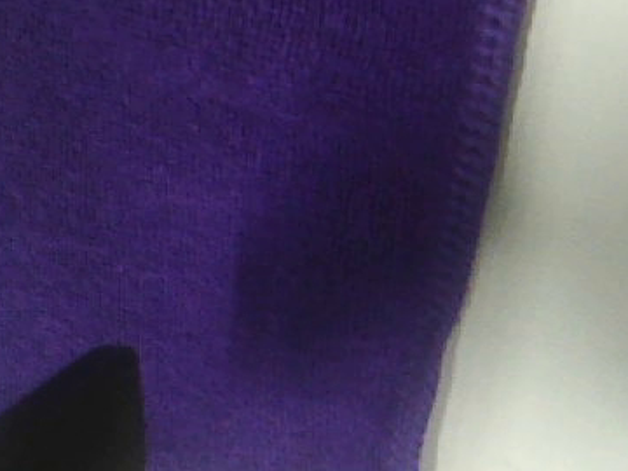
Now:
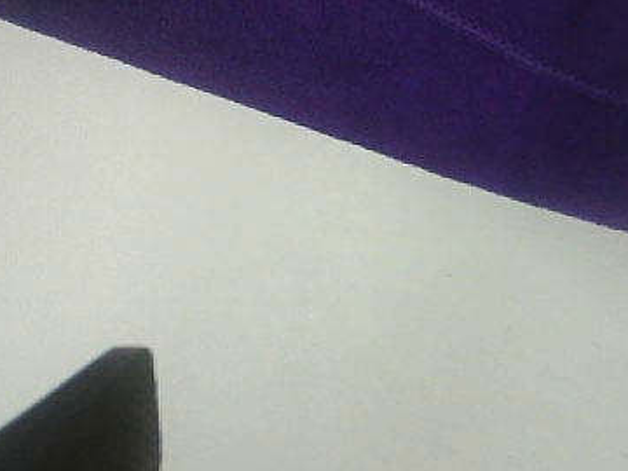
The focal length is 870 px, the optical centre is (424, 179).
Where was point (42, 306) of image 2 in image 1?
out of view
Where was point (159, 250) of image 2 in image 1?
out of view
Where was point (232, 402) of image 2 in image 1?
out of view
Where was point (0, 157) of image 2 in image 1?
out of view
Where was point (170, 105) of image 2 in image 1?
out of view
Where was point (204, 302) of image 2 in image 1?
out of view
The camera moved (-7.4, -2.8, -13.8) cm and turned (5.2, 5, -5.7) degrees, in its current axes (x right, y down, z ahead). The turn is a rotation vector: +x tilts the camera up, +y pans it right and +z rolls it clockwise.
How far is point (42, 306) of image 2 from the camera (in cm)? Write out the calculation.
Same point in image 1: out of view, so can't triangulate
Depth ≈ 31.5 cm
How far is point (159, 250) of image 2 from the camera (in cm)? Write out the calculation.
Same point in image 1: out of view, so can't triangulate
Depth ≈ 29.7 cm
